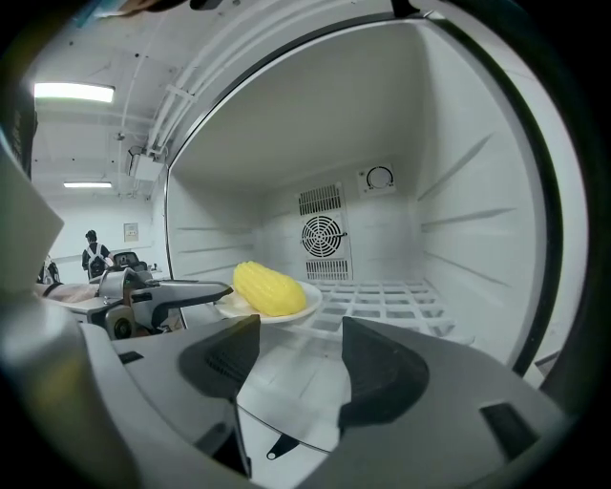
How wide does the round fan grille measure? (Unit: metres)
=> 0.082
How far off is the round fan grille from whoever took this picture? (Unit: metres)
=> 0.284
